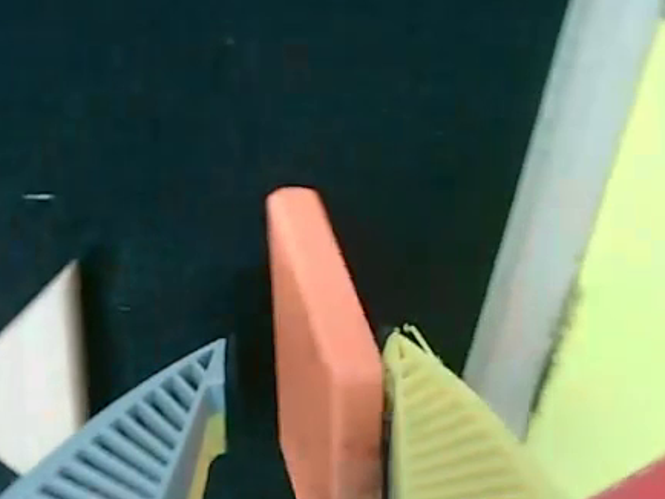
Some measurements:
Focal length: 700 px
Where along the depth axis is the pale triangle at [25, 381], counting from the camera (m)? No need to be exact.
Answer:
Around 0.12 m.
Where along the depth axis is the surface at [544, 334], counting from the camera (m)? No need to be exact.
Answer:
Around 0.13 m.
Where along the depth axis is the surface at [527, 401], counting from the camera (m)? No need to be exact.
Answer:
Around 0.13 m.
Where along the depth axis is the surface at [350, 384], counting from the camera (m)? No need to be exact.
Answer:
Around 0.10 m.
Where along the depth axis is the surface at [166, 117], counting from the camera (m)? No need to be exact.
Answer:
Around 0.11 m.
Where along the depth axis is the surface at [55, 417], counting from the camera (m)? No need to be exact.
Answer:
Around 0.12 m.
